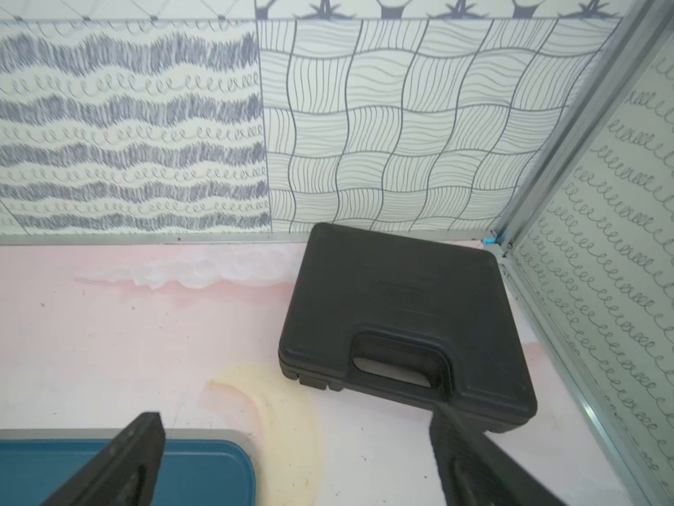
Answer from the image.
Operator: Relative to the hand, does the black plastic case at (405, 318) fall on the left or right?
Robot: right
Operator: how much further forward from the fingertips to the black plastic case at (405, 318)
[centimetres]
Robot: approximately 18.5 centimetres
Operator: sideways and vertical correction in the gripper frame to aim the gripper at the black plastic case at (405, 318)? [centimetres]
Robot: right by 11.3 centimetres, then down by 9.9 centimetres
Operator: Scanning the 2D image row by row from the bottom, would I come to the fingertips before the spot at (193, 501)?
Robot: no
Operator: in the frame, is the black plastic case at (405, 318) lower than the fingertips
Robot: no
